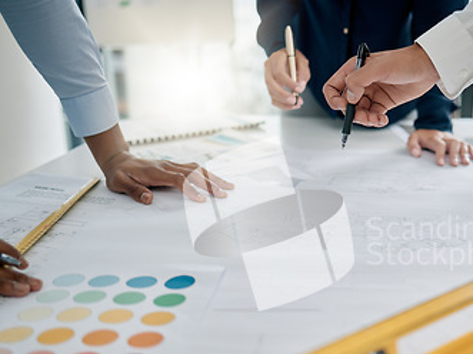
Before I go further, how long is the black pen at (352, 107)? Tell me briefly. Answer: around 15 centimetres
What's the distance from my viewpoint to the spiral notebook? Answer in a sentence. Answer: It's 161 centimetres away.
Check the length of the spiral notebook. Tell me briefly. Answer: Around 25 centimetres, longest side.
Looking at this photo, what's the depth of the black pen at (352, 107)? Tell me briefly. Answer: Looks like 130 centimetres.
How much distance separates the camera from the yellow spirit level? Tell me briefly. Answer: About 94 centimetres from the camera.
